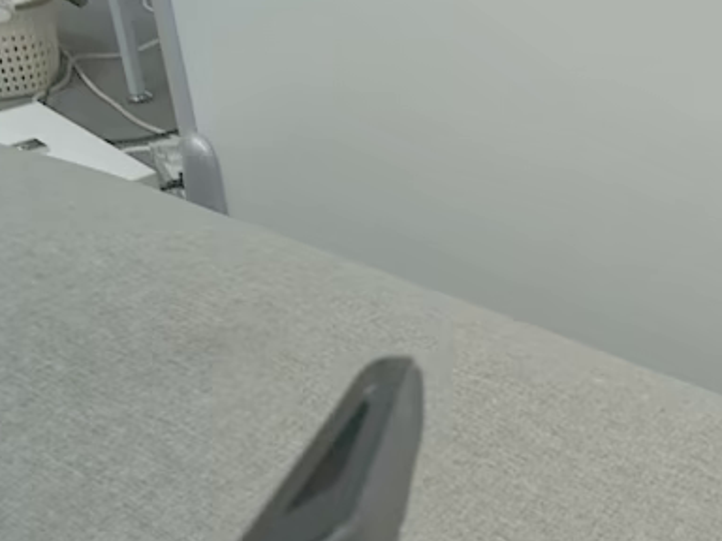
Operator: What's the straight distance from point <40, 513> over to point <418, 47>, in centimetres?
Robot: 42.6
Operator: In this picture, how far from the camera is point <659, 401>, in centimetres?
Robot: 39.0
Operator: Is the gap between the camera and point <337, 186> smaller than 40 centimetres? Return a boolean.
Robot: false
